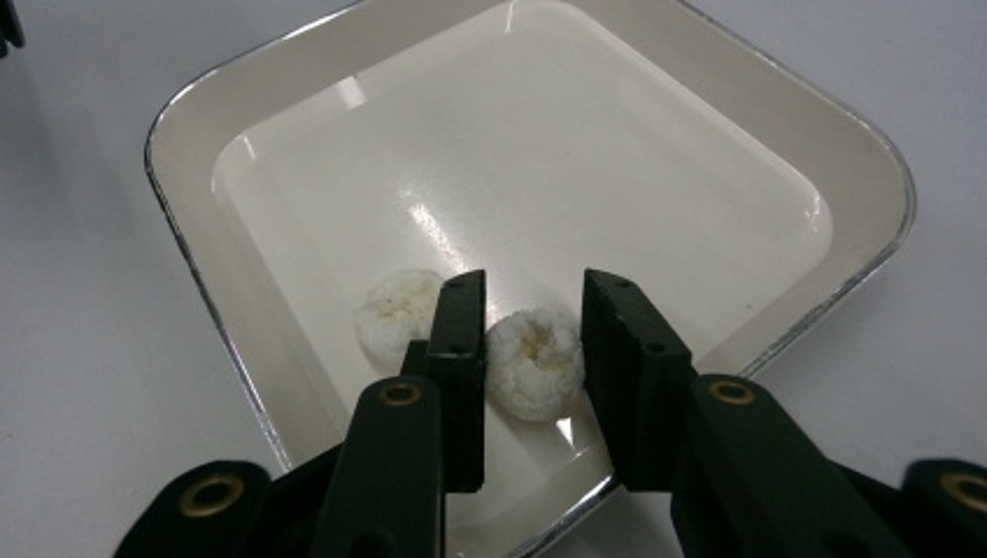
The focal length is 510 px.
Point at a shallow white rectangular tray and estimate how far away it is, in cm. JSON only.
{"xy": [531, 140], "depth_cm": 14.7}
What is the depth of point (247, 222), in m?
0.138
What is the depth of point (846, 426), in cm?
10.6
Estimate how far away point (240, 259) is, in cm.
13.1
